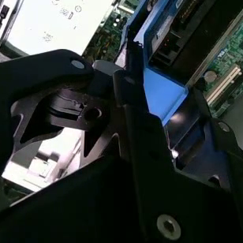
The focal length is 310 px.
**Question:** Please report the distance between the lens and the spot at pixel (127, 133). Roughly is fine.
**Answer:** 9 cm

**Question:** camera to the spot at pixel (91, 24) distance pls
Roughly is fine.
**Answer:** 31 cm

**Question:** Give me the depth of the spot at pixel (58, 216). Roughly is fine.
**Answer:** 7 cm

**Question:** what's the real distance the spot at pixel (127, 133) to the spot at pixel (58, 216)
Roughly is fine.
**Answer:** 3 cm

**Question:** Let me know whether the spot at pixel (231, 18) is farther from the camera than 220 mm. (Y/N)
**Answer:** N

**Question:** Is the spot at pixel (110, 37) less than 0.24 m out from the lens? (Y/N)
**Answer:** N

